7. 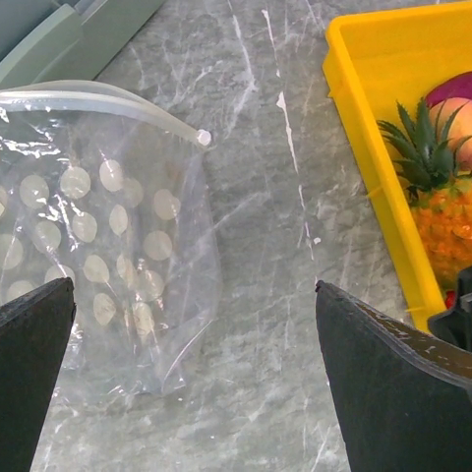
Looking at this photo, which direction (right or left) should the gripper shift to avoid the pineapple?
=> left
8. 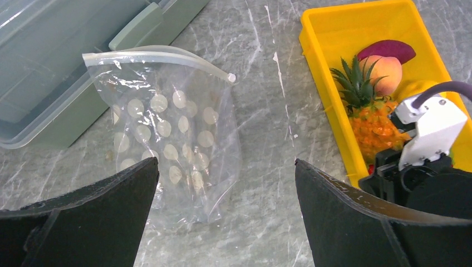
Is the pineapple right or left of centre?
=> right
